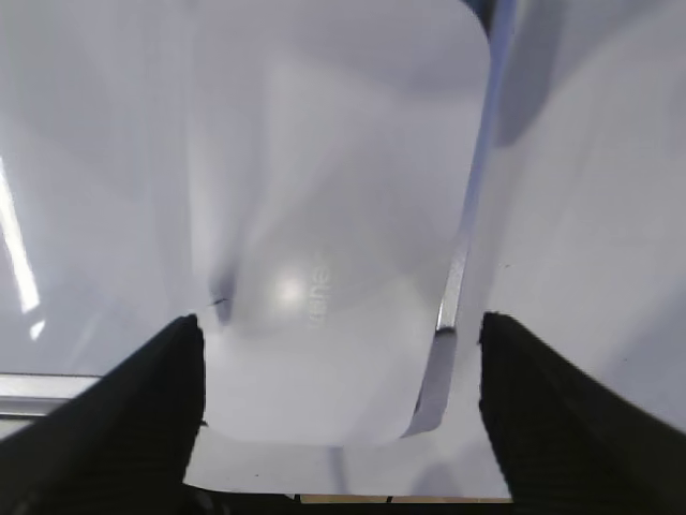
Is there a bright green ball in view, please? No, there isn't.
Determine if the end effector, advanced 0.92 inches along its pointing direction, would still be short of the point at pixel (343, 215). no
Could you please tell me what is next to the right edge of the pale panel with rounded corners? A narrow bluish-grey strip
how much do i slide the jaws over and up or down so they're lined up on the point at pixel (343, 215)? 0.0 inches to the right and 1.1 inches up.
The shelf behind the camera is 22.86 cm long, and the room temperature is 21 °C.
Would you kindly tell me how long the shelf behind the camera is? 22.86 cm
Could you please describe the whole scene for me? The view is filled with pale, glossy, plastic-looking surfaces, including a large whitish panel with rounded corners in the middle. Light reflects off the surfaces in several places. Two dark gripper fingers reach in from the lower left and lower right.
